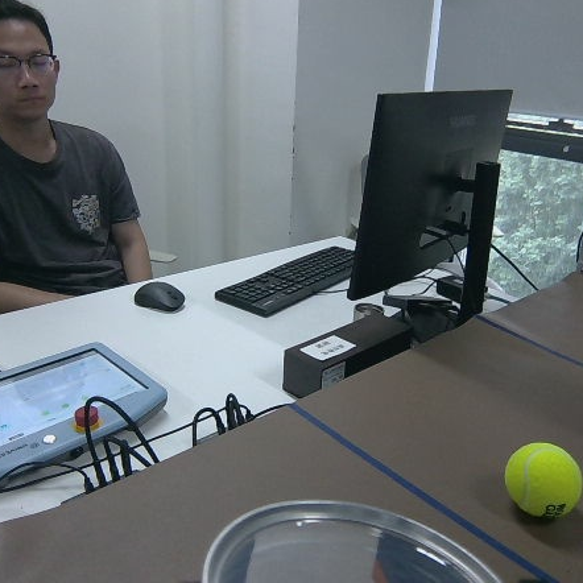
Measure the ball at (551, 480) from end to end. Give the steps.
True span ~ 6.7 cm
Endpoints: (505, 480), (582, 480)
Apparent span = 582 - 505 = 77 px
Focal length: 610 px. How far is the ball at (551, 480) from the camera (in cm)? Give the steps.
Depth = focal length * true span / apparent span = 610 * 6.7 / 77 = 53.1 cm
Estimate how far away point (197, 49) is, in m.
2.42
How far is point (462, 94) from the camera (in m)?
1.03
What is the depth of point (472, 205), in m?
1.08
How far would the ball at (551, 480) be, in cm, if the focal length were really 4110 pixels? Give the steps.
Depth = focal length * true span / apparent span = 4110 * 6.7 / 77 = 357.6 cm
